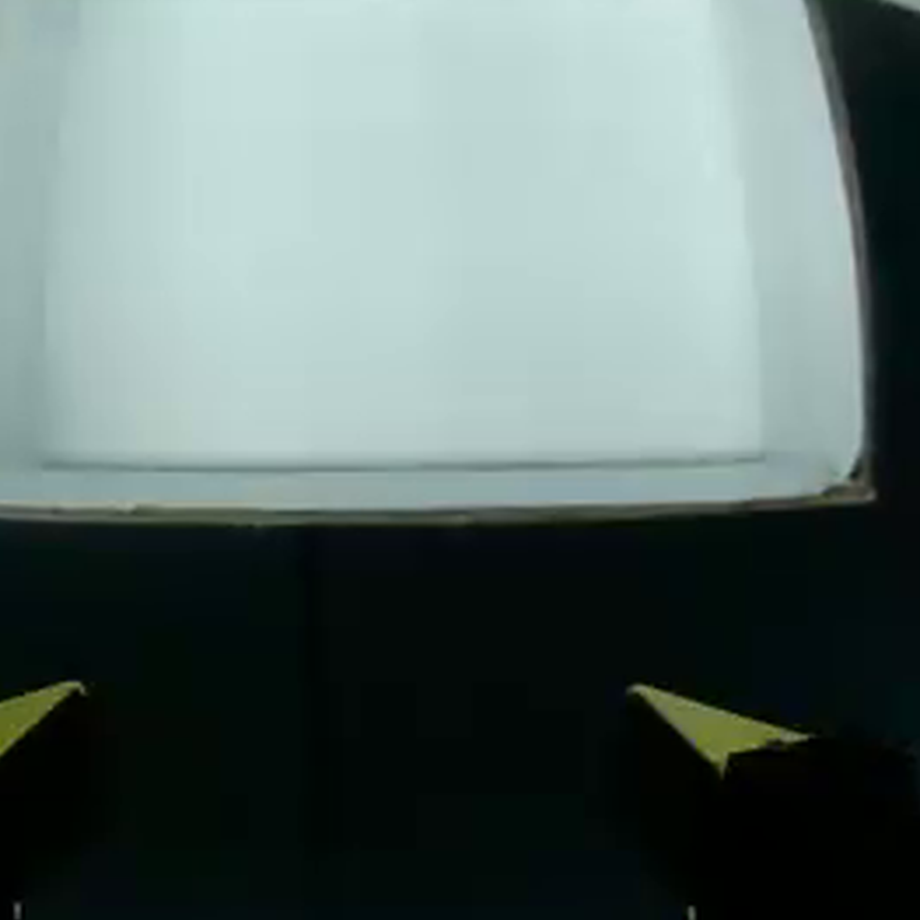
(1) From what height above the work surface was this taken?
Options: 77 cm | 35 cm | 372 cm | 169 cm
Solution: 35 cm
